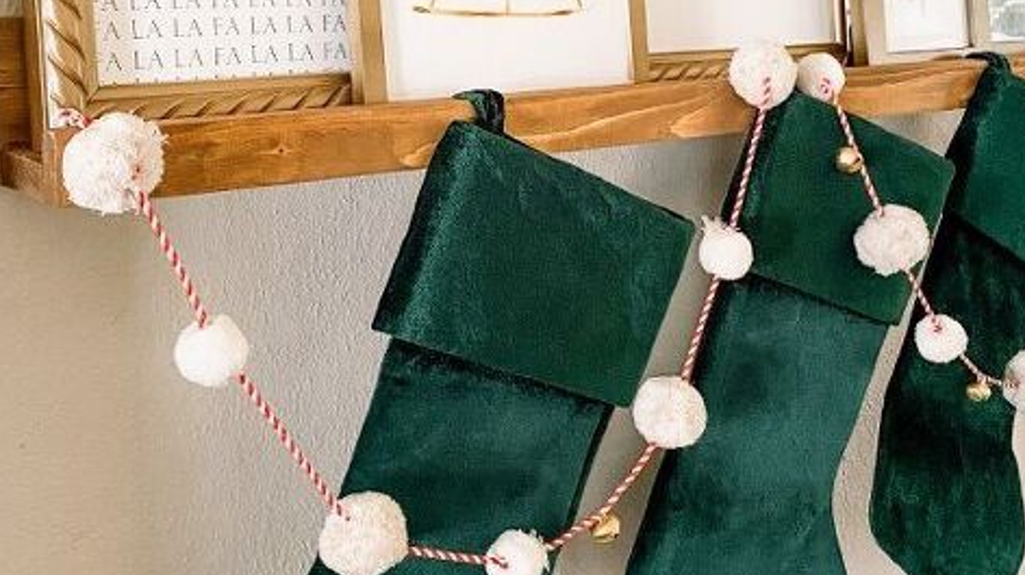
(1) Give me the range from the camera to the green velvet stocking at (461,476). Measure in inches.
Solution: 49.7 inches.
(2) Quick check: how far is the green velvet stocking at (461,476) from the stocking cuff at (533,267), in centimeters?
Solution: 15.6 centimeters.
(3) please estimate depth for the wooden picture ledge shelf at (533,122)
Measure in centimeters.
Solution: 129.1 centimeters.
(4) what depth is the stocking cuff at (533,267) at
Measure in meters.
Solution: 1.262 meters.
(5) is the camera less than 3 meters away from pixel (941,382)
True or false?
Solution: True.
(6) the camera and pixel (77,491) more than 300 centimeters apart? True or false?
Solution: False.
